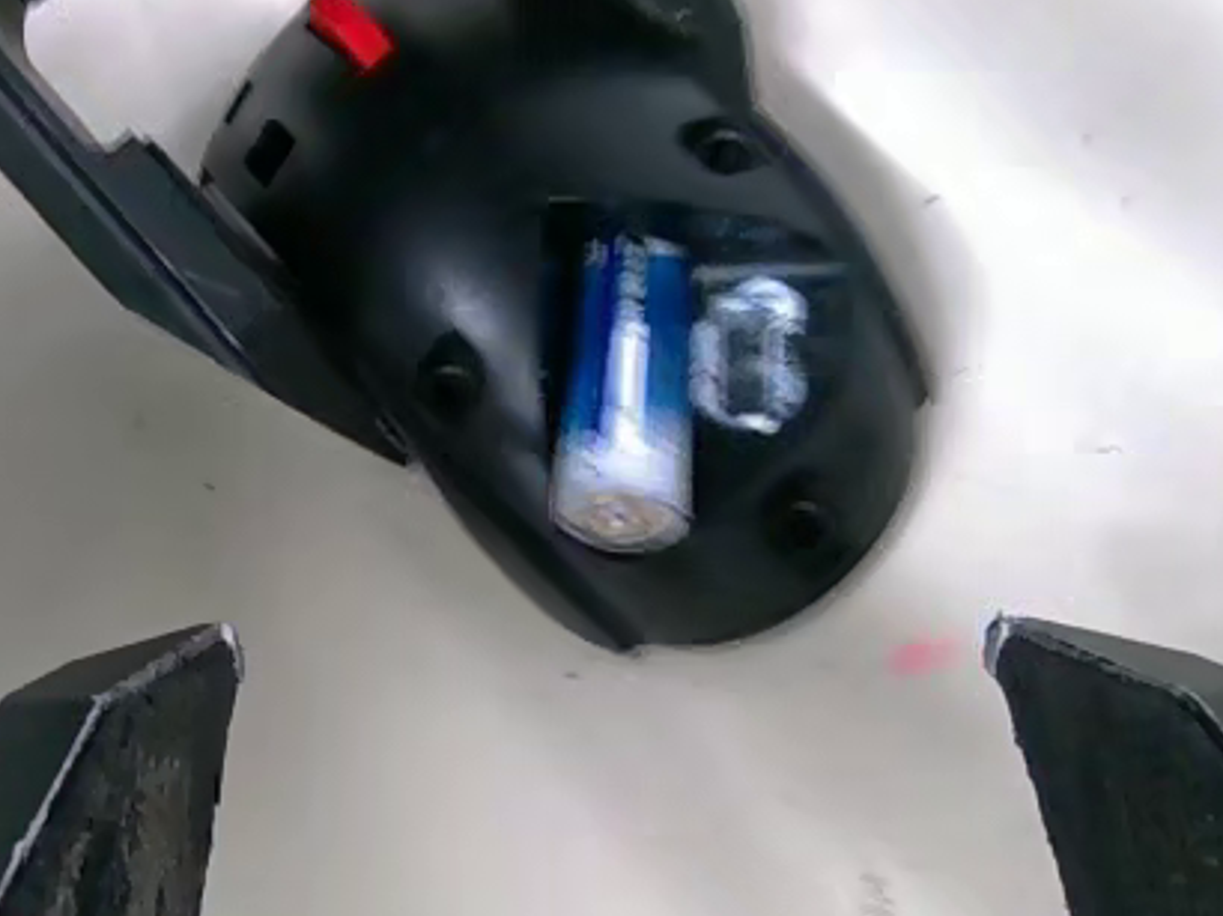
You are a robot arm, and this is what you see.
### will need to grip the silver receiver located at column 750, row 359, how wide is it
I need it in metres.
0.012 m

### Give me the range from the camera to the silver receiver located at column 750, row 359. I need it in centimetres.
13.5 cm

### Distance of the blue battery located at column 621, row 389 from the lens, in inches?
5.3 in

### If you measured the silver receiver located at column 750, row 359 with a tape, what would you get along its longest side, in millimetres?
18 mm

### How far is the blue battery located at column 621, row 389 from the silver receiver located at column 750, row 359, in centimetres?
1.6 cm

